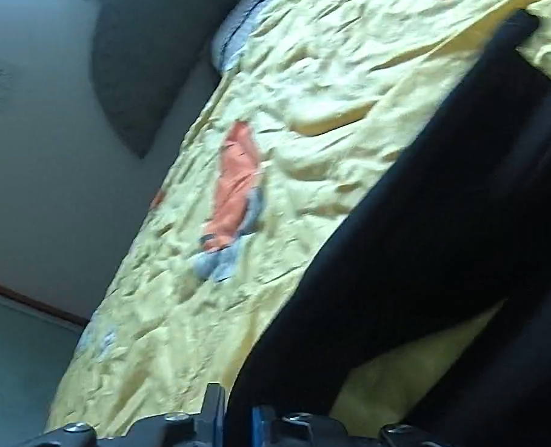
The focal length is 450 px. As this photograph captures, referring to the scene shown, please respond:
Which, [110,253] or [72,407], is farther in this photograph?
[110,253]

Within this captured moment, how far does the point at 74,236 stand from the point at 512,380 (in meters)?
1.565

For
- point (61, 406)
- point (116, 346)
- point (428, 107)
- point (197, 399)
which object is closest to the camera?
point (428, 107)

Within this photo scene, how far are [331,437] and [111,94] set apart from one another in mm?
1341

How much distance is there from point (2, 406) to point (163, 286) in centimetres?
108.9

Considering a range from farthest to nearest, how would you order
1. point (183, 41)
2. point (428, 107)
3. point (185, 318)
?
point (183, 41) > point (185, 318) > point (428, 107)

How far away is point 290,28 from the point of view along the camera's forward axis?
18.11 inches

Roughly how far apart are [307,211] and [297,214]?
10 mm

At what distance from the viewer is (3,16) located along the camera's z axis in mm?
1106

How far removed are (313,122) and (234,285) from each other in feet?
0.402

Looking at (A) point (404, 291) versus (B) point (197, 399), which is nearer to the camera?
(A) point (404, 291)

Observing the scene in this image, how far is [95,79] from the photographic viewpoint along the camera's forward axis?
1.229 meters

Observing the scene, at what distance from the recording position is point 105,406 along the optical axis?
0.469 m

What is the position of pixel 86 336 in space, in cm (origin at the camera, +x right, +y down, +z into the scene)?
(-35.3, 20.6, 77.9)

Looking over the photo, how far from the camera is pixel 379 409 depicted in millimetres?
148

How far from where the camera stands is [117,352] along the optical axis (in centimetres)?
51.0

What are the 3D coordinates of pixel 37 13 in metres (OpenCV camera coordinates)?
(-0.686, -0.663, 1.130)

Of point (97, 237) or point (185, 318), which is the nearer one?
point (185, 318)

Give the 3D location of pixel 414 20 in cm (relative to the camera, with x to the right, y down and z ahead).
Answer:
(8.2, -12.1, 24.0)

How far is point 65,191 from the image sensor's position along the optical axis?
4.565ft

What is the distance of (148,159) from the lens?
54.81 inches

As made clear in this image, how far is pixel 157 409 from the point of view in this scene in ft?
1.089

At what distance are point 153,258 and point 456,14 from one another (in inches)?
17.38
